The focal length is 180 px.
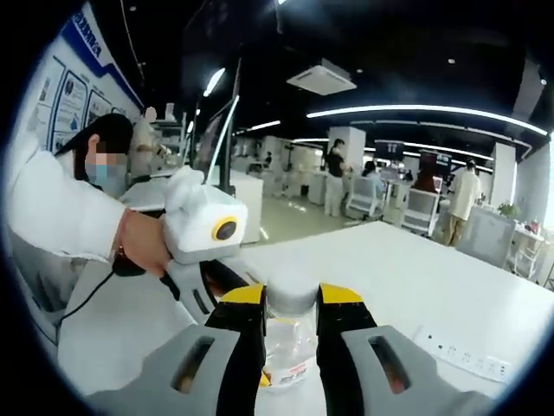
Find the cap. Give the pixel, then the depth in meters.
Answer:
[292, 293], 0.096 meters

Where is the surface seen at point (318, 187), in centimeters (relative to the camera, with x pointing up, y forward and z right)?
(33.4, 411.1, 71.7)

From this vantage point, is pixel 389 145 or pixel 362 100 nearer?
pixel 389 145

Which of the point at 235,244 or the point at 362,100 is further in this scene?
the point at 362,100

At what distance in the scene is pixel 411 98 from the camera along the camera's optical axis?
2576 mm

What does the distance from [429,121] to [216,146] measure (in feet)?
18.25

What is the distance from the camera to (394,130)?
4658 mm

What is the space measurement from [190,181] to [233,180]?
1686 millimetres

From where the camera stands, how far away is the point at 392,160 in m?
2.94

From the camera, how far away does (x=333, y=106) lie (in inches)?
166.59

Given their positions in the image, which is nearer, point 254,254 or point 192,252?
point 192,252

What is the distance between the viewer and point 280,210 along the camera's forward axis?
11.680 feet

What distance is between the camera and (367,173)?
8.768ft

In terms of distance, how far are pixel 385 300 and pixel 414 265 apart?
22.4cm

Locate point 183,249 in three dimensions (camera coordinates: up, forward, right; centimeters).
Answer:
(-3.8, 12.8, -8.4)

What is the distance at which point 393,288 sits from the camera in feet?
1.12

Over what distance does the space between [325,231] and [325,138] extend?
3969mm

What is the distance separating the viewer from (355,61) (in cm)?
203.4
